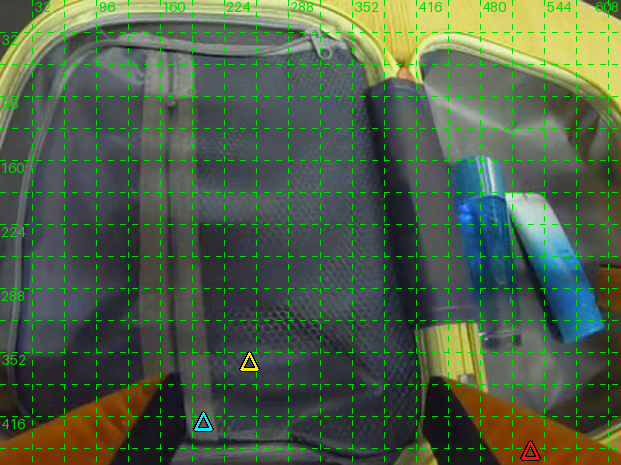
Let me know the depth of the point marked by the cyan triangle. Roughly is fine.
206 mm from the camera.
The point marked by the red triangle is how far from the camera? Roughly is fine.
Looks like 100 mm.
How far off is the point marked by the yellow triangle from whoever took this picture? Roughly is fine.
Around 222 mm.
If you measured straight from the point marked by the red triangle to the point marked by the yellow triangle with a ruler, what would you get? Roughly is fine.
It comes to 147 mm.
